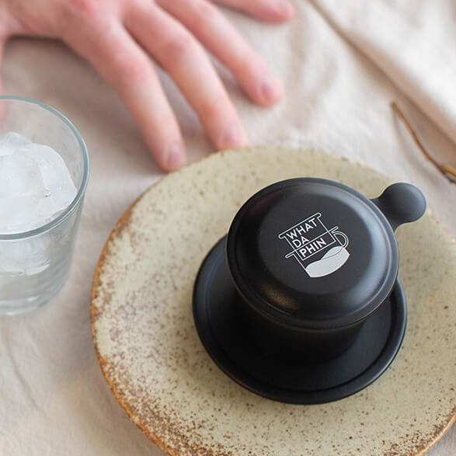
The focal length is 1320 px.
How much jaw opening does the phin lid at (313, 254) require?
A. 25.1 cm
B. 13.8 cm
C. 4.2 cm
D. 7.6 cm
D.
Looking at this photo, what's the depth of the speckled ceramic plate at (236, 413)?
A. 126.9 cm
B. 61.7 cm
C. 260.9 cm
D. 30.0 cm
B.
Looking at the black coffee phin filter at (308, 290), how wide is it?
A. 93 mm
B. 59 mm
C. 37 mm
A.
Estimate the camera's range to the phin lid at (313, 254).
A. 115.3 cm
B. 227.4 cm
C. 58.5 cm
C.
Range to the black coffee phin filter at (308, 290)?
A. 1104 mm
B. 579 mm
B.
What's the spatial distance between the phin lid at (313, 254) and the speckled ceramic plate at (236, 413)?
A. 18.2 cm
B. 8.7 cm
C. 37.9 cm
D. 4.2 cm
B.
